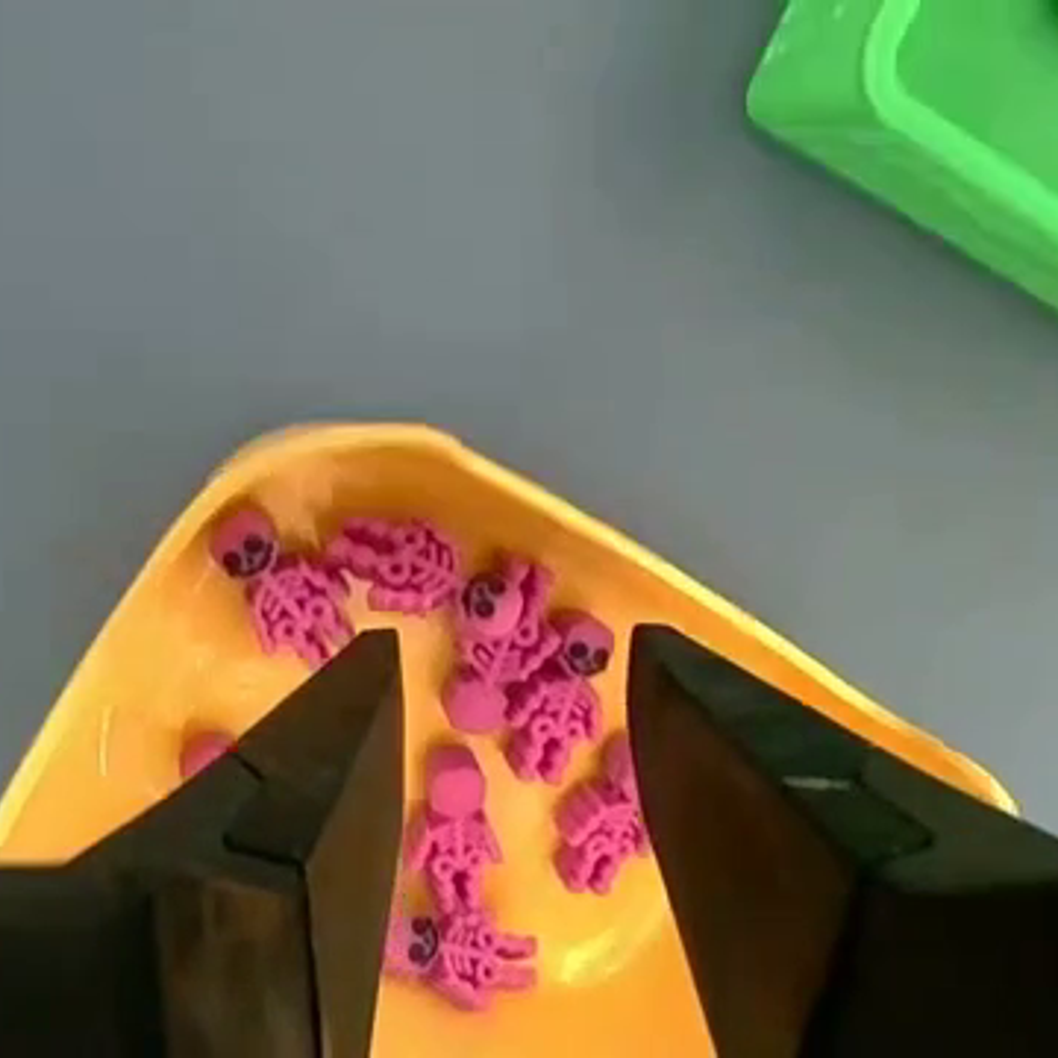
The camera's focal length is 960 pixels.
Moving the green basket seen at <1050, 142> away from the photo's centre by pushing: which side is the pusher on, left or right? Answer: left
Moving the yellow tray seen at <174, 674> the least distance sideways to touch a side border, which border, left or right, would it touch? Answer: left
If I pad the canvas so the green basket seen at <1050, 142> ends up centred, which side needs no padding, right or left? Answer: left
